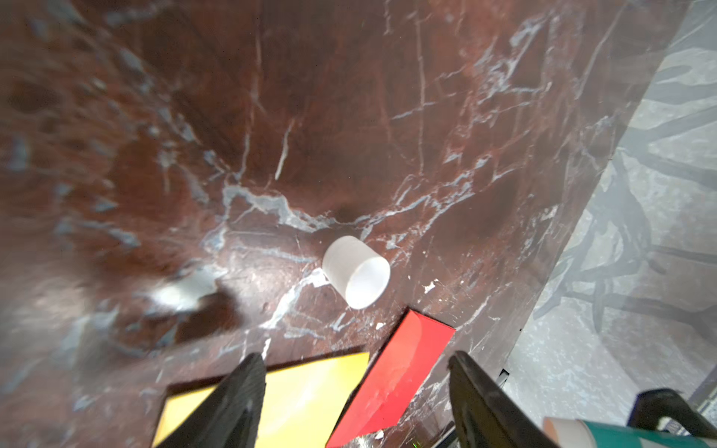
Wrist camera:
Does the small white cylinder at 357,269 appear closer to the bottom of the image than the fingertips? No
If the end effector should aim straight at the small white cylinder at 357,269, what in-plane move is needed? 0 in to the right, 1 in up
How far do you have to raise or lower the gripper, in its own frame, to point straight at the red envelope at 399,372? 4 in down
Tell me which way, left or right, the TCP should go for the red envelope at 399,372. Right
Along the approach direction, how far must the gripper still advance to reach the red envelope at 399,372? 3 in
